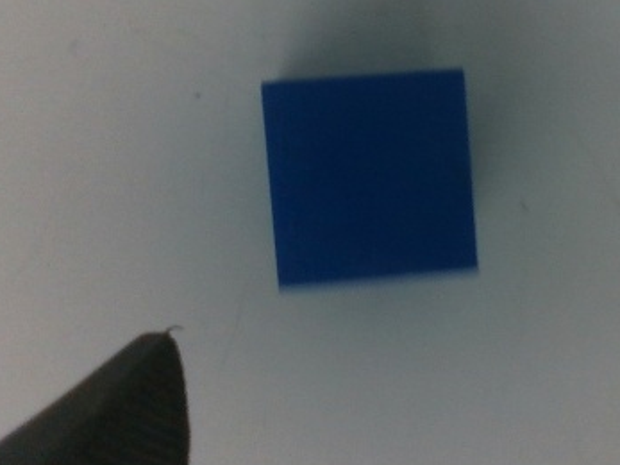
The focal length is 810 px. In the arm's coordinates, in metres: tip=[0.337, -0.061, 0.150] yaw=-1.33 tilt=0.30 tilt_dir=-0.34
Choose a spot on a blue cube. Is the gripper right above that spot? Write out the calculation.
Blue cube: at (367, 133)
Where the gripper would land: (370, 273)
Offset right in the image ≈ 0.000 m
Offset up in the image ≈ 0.033 m
Image right, in the arm's axes = (cos(yaw), sin(yaw)) = (cos(-1.33), sin(-1.33)) = (0.238, -0.971)
Image up, in the arm's axes = (-sin(yaw), cos(yaw)) = (0.971, 0.238)
Move = offset right × image right + offset up × image up = 0.000 × (0.238, -0.971) + 0.033 × (0.971, 0.238) = (0.032, 0.008) m
New position = tip + move = (0.337, -0.061) + (0.032, 0.008) = (0.369, -0.053) m
Length of the move = √(0.032² + 0.008²) = 0.033 m
Lined up (within 0.02 m)? 0.033 ≥ 0.02, so no
